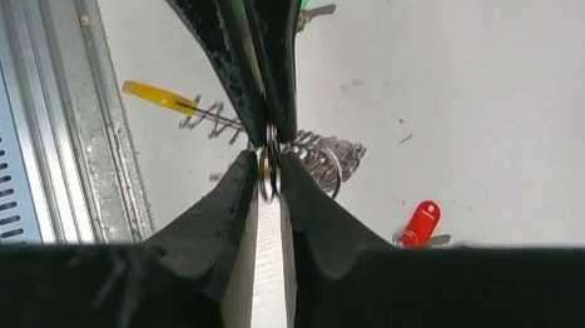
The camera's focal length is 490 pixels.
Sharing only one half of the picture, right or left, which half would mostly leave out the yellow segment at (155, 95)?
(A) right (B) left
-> A
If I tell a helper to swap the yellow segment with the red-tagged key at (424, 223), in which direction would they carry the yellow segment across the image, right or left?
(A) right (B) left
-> A
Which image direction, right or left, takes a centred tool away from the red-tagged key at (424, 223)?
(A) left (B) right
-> A
